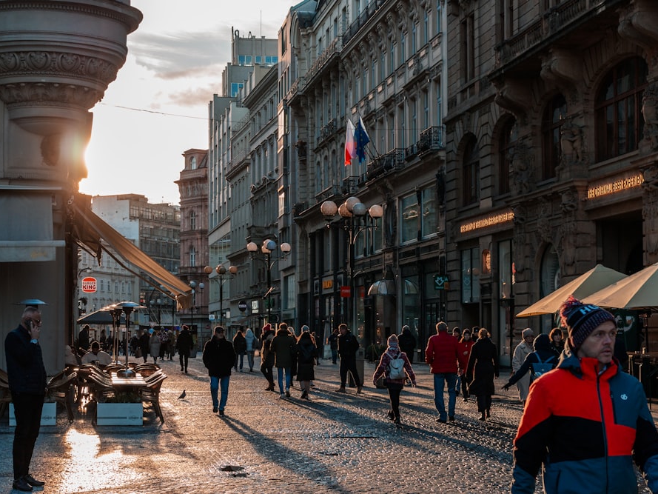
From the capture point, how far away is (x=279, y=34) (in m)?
77.6

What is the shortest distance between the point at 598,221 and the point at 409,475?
19395 mm

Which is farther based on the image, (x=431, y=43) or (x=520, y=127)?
(x=431, y=43)

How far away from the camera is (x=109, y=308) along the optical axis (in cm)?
3738

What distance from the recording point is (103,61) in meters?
21.2

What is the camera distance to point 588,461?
17.3ft

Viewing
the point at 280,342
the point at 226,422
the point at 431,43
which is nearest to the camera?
the point at 226,422

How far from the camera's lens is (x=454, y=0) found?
4135cm

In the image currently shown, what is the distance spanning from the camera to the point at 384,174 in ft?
160

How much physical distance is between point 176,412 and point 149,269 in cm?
284

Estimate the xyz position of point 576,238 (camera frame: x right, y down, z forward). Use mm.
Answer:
(6606, -237, 31183)

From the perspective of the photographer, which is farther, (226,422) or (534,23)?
(534,23)

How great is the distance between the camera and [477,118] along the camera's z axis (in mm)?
39044

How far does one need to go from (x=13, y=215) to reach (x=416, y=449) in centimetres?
904

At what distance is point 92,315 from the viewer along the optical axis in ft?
154

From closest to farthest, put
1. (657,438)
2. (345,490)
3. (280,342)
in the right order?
1. (657,438)
2. (345,490)
3. (280,342)

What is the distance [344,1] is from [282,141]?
16.4 meters

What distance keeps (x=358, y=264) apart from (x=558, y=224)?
23685 mm

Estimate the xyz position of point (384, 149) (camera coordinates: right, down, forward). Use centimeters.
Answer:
(244, -430, 5124)

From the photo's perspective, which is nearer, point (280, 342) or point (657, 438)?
point (657, 438)

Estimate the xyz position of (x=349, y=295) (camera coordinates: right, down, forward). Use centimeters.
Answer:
(68, 157, 3807)

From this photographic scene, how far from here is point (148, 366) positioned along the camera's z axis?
26.3 m

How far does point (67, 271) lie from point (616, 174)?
44.2 feet
